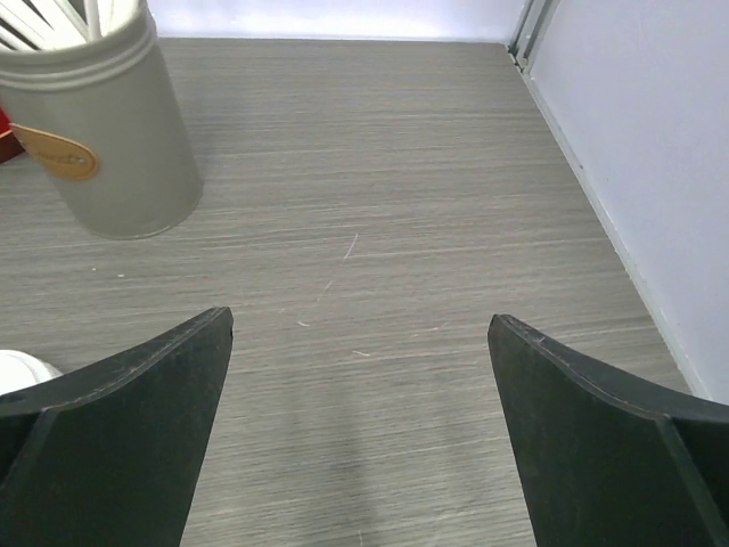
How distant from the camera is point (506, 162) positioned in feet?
1.475

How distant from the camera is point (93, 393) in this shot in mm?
80

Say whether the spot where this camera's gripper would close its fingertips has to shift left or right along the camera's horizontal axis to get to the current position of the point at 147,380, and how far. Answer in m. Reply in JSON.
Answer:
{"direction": "left", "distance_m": 0.044}

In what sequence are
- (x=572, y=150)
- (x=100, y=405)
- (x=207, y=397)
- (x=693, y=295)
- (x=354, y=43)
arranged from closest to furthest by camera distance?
(x=100, y=405), (x=207, y=397), (x=693, y=295), (x=572, y=150), (x=354, y=43)

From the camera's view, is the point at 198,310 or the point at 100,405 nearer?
the point at 100,405

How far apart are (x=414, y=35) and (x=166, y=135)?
1.316ft

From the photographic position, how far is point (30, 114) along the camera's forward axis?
26.0 cm

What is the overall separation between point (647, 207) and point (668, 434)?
0.420 m

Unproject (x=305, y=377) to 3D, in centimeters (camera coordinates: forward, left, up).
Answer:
(30.4, 4.1, -7.1)

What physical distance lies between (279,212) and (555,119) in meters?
0.358

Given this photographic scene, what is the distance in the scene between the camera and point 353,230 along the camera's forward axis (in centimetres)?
38.0

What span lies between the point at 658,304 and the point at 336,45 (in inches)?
17.61

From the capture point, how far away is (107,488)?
3.17 inches

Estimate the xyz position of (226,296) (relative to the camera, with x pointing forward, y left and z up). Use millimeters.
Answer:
(333, 105, -18)

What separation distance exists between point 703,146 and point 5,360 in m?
0.519

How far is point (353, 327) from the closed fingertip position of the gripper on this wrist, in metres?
0.181

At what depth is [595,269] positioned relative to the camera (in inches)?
15.10

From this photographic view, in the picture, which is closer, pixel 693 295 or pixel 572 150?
pixel 693 295

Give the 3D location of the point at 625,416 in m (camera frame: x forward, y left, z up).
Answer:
(0.073, -0.043, -0.024)

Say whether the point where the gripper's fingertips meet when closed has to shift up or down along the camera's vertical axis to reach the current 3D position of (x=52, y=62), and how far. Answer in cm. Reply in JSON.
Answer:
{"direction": "up", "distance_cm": 13.2}

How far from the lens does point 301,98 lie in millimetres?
474

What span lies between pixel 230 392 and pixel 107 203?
164mm

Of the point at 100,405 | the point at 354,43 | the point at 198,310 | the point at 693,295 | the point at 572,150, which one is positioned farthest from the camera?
the point at 354,43

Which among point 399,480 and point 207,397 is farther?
point 399,480

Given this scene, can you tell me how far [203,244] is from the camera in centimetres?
35.7

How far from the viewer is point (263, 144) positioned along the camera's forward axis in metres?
0.429

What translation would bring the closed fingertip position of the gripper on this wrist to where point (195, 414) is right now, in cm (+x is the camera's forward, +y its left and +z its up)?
(-2.8, 4.4, -2.0)
